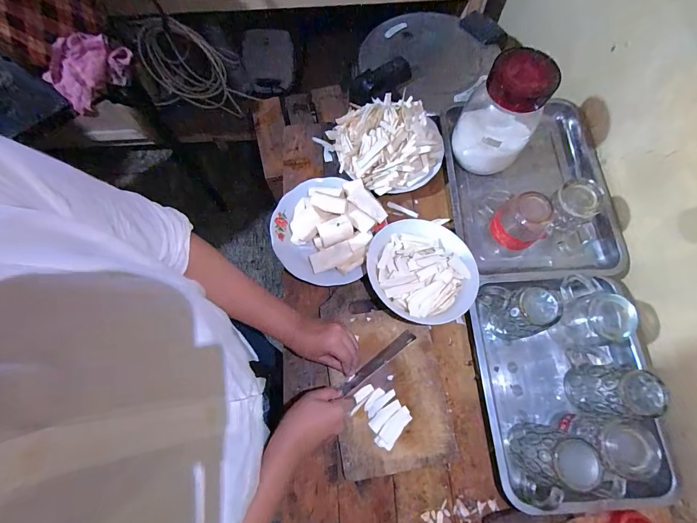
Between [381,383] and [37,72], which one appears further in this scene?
[37,72]

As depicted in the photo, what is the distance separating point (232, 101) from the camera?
1366mm

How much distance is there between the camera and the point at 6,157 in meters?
0.222

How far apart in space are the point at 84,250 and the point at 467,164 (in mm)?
633

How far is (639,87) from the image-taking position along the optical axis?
0.579 meters

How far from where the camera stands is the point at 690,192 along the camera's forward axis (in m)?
0.497

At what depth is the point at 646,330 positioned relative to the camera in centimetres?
57.5

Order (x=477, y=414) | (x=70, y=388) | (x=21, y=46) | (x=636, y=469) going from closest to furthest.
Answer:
(x=70, y=388)
(x=636, y=469)
(x=477, y=414)
(x=21, y=46)

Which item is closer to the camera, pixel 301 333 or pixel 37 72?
pixel 301 333

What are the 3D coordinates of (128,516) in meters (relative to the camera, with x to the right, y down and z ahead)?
(-0.117, 0.135, 0.184)

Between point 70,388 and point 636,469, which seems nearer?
point 70,388

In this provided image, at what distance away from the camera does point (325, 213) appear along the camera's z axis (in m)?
0.616

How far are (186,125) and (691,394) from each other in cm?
178.0

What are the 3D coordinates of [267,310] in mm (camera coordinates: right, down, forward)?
(-120, 73, 511)

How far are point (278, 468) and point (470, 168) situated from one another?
60.1 cm

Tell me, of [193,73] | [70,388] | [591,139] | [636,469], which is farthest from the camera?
[193,73]

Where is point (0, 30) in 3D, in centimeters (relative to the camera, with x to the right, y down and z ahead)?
(-79.9, -53.0, 79.2)

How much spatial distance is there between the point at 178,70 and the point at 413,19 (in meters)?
0.871

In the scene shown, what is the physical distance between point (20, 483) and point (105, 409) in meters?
0.043

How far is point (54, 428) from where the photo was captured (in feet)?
0.560

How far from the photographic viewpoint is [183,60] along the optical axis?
4.041ft

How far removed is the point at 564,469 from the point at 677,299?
0.326 meters

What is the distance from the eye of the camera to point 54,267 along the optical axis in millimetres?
205
